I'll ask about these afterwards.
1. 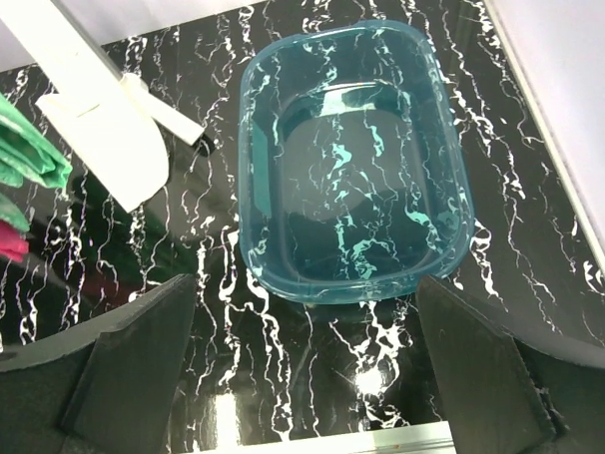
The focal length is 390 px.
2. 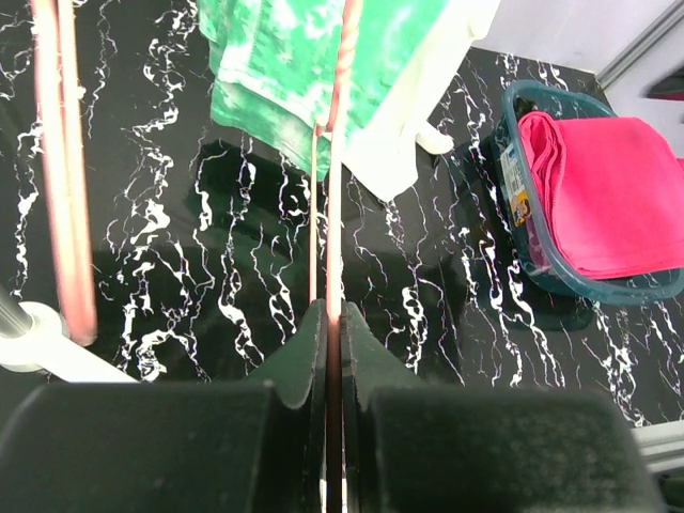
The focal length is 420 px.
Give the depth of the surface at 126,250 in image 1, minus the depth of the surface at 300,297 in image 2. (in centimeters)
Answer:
8.1 cm
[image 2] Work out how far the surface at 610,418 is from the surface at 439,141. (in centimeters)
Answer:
63.7 cm
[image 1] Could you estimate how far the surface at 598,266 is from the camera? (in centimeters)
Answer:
42.8 cm
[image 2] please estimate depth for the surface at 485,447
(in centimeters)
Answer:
3.1 cm
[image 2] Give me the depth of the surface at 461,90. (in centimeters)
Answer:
73.8 cm
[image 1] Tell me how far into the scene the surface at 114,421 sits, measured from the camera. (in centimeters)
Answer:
8.8 cm
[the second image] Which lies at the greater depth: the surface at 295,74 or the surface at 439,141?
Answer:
the surface at 439,141
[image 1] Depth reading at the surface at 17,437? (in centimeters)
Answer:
6.1 cm
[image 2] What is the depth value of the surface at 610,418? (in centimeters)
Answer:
3.3 cm
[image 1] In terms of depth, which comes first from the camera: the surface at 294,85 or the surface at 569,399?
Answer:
the surface at 569,399
